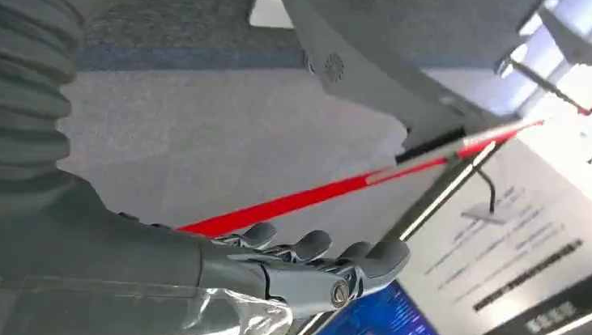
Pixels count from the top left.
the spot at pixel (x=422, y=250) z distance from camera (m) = 6.26
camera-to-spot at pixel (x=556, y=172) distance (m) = 4.42
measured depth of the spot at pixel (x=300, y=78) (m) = 1.99
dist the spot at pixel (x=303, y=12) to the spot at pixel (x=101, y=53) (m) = 0.74
